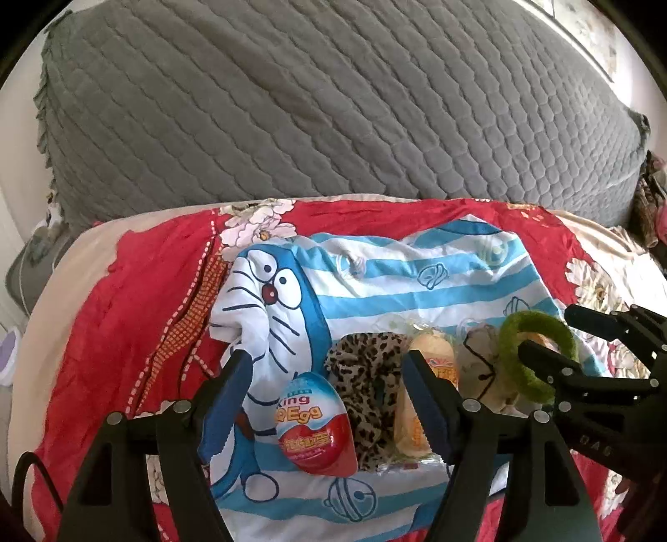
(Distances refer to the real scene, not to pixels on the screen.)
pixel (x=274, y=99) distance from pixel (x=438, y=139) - 11.4 in
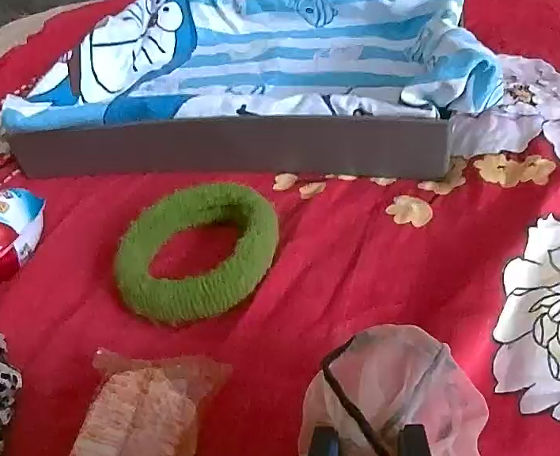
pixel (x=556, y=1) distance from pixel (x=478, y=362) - 17.5 in
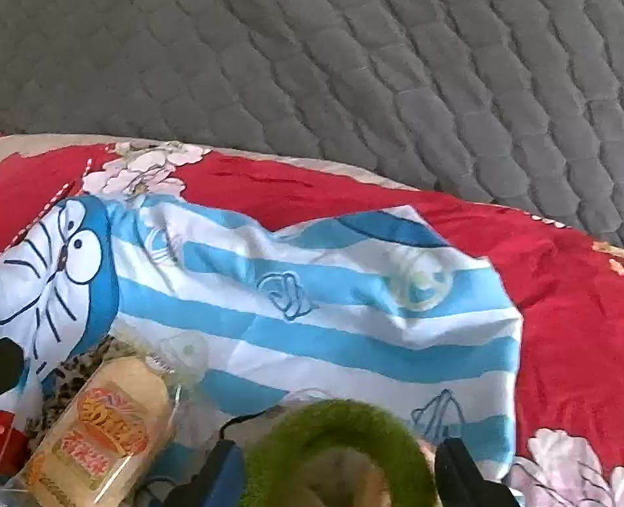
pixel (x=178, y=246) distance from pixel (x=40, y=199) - 7.7 in
